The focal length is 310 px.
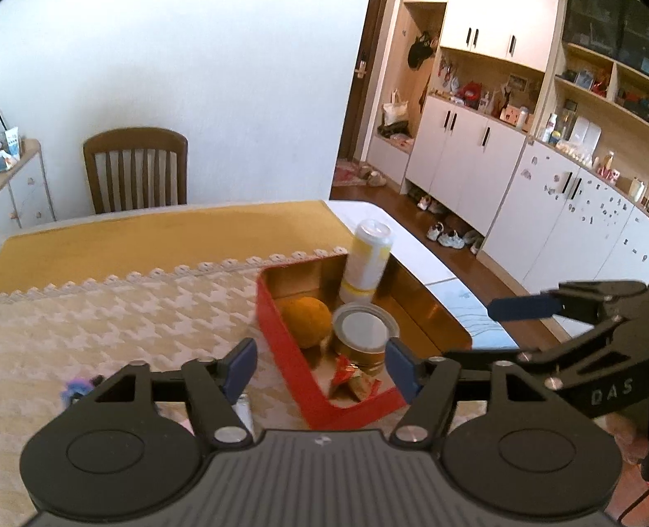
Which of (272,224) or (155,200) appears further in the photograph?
(155,200)

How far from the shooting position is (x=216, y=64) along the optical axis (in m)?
0.895

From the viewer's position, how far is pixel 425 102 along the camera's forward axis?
2.242 meters

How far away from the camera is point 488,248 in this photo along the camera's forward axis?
1964 millimetres

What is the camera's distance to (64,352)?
0.247 m

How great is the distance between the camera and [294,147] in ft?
4.100

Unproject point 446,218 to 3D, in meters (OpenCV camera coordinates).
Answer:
(1.011, -0.379, 2.403)

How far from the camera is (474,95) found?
6.794 ft

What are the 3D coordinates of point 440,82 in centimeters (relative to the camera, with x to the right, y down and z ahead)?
(98.0, -153.4, 215.1)

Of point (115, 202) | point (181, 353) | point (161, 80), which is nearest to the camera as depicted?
point (181, 353)

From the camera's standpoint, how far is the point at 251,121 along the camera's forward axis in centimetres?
109.8

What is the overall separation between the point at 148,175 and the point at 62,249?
71.6cm

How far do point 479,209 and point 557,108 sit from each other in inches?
38.15

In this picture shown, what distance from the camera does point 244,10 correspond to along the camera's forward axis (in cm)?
79.6

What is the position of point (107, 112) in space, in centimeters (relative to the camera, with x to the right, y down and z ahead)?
(-77.7, -55.0, 80.3)

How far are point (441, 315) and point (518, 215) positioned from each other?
1813 mm

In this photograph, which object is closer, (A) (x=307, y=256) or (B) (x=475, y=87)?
(A) (x=307, y=256)

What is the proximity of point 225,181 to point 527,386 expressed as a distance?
4.232 feet

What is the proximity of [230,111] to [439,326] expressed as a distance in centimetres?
107.2

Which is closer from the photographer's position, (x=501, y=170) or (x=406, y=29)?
(x=501, y=170)

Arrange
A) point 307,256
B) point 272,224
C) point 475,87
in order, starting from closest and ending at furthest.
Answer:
point 307,256, point 272,224, point 475,87

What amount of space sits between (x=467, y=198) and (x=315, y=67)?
1.522m

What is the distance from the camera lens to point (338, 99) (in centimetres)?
119.0
